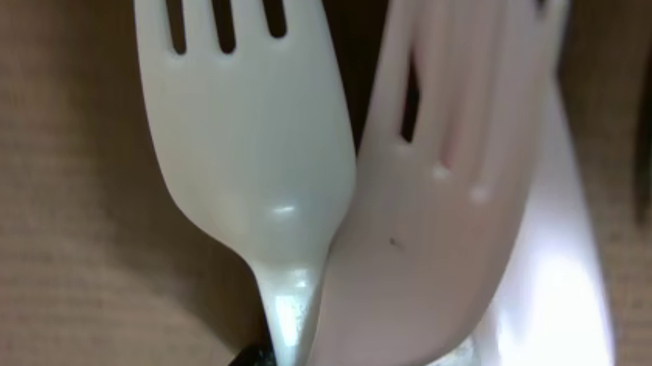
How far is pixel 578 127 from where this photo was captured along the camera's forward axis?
74 mm

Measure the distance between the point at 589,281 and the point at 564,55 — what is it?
0.036 metres

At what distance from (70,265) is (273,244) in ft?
0.135

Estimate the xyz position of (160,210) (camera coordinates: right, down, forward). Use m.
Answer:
(-0.027, 0.004, 0.082)

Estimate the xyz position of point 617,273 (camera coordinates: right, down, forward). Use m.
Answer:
(0.049, 0.015, 0.085)

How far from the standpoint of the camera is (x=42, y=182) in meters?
0.081

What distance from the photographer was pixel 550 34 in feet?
0.213

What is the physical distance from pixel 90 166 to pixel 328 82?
0.041m

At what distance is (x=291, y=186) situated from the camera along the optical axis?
7.0 centimetres

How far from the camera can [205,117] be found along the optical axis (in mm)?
67

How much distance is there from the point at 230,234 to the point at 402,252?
0.082ft

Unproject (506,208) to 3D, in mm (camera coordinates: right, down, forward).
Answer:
(24, 3, 68)

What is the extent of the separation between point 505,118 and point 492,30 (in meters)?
0.011

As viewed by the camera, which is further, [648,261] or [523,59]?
[648,261]

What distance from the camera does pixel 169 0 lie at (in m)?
0.065

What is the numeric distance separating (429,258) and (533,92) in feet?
0.085

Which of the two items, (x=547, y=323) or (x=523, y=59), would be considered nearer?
(x=523, y=59)

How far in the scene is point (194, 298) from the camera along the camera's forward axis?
0.297 feet

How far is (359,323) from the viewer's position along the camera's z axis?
0.249 feet

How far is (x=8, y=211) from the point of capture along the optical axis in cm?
8.3
